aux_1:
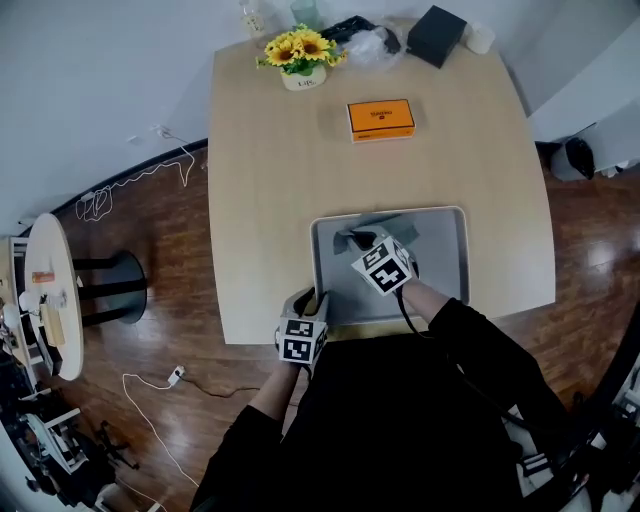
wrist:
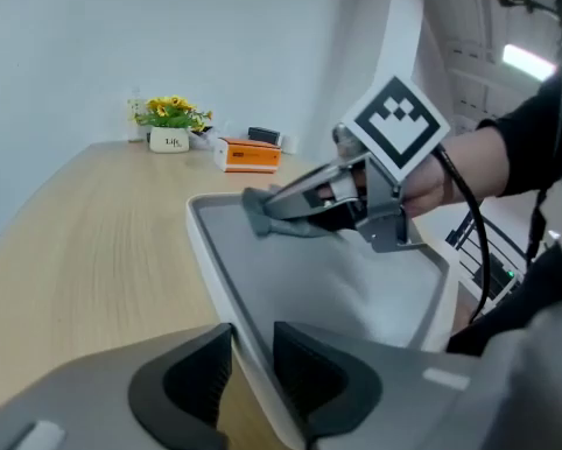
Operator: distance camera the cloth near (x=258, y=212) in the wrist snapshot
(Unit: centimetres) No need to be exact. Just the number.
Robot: 20
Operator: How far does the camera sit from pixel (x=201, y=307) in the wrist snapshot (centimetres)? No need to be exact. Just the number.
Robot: 12
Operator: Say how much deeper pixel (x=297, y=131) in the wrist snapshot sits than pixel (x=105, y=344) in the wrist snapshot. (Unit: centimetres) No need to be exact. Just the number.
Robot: 100
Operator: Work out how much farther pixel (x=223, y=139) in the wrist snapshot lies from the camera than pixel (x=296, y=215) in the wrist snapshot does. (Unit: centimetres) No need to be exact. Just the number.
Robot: 21
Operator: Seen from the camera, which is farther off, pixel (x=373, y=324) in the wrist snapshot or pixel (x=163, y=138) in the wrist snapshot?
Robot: pixel (x=163, y=138) in the wrist snapshot
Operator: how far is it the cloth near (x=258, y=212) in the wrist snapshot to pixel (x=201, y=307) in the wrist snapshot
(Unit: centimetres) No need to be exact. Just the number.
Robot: 12
